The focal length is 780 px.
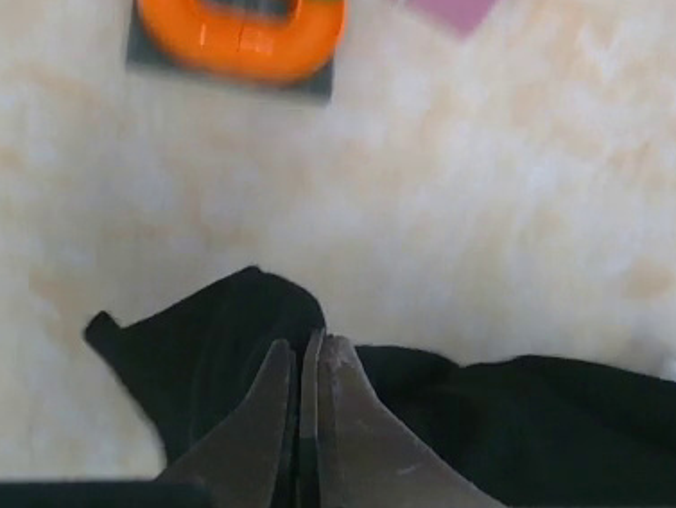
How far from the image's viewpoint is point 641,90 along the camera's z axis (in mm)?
599

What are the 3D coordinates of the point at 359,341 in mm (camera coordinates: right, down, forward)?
(13, 54, 479)

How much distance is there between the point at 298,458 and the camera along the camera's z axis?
91 mm

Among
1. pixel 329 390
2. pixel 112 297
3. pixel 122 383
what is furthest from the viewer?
pixel 112 297

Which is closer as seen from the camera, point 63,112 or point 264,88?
point 63,112

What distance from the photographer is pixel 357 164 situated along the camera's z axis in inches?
19.70

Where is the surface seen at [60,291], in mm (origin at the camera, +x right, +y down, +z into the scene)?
(-153, 21, 420)

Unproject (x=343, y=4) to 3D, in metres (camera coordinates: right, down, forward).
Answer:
(0.003, -0.157, 0.487)

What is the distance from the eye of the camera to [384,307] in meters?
0.490

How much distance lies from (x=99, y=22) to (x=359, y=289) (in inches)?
8.84

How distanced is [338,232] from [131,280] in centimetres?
13.1

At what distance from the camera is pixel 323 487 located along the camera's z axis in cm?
8.1

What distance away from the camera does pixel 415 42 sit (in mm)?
534

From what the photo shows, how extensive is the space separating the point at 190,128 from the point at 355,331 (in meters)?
0.159

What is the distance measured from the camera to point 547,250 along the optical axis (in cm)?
54.2

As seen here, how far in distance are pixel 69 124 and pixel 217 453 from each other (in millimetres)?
388

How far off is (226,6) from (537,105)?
23.5cm

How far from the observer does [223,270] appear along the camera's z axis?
1.495ft

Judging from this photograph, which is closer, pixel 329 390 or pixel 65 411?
pixel 329 390

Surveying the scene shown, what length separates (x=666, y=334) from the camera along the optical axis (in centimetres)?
56.6

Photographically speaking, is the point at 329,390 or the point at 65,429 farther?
the point at 65,429

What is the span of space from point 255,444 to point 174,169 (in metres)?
0.381

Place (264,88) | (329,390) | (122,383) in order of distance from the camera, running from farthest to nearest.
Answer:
(264,88), (122,383), (329,390)
